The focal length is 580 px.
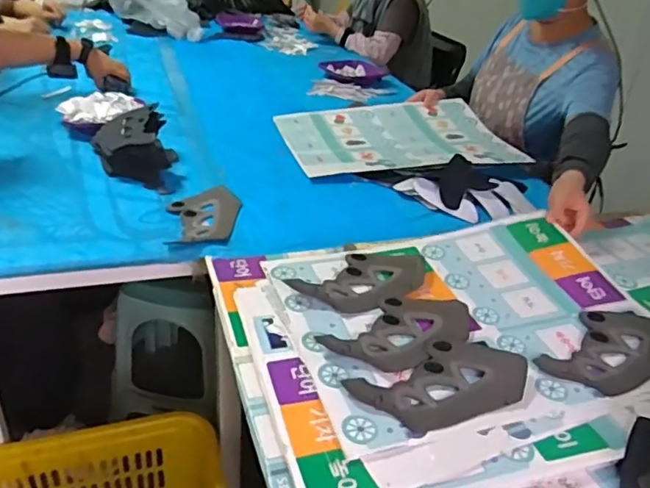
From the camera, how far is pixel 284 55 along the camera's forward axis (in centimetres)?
222.7

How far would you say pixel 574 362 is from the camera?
30.53 inches

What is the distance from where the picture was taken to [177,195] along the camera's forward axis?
3.647ft

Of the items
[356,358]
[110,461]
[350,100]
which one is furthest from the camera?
[350,100]

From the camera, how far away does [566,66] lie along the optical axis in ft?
4.802

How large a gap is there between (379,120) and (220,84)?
1.815 ft

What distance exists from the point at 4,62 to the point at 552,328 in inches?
61.41

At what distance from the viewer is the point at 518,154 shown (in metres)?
1.382

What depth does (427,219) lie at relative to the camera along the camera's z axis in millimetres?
1106

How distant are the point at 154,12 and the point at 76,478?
1.803 metres

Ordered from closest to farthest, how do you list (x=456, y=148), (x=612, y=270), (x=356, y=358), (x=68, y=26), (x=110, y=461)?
1. (x=356, y=358)
2. (x=612, y=270)
3. (x=110, y=461)
4. (x=456, y=148)
5. (x=68, y=26)

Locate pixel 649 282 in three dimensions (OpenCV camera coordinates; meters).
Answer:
(0.562, 0.067, 0.998)

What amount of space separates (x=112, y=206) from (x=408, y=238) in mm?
543

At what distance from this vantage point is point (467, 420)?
2.186 feet

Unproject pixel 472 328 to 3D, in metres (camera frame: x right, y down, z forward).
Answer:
(0.210, 0.120, 0.819)

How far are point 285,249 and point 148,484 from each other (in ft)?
1.996

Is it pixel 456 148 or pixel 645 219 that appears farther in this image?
pixel 456 148

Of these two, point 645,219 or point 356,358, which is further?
point 645,219

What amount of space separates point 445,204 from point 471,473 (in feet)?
2.084

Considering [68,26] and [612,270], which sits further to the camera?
[68,26]

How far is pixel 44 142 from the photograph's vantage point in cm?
127.3

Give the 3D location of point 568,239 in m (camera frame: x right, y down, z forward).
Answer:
(0.435, -0.009, 1.032)

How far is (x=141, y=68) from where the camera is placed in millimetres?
1892
